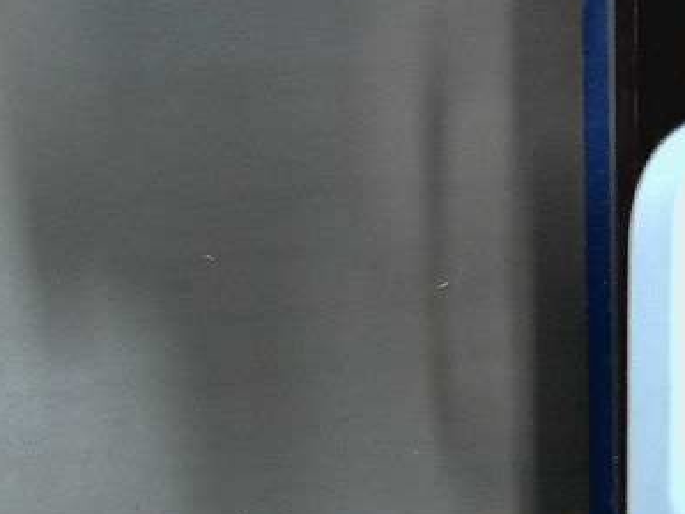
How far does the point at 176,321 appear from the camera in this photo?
26.9 centimetres

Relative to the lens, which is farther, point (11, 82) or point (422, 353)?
point (422, 353)

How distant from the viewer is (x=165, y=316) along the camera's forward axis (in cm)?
26.8

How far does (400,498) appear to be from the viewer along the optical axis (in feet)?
0.954

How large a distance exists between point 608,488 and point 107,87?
8.96 inches

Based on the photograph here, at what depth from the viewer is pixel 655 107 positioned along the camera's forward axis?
0.270 m

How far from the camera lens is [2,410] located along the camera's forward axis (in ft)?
0.854

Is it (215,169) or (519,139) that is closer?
(215,169)

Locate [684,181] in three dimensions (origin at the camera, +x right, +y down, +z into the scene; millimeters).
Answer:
(57, -13, 138)

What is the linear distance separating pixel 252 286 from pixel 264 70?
7.0 cm

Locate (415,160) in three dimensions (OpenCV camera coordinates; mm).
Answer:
(25, -33, 281)

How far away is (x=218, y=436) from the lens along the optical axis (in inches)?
10.85

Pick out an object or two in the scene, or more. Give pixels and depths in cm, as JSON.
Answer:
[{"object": "white handle", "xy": [673, 390], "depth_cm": 13.4}]

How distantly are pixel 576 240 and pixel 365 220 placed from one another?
0.078 metres

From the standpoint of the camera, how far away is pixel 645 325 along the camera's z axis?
0.463 feet

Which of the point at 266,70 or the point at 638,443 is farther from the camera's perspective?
the point at 266,70

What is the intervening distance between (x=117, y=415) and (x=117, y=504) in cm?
3.0

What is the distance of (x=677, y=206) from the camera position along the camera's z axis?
0.452 ft
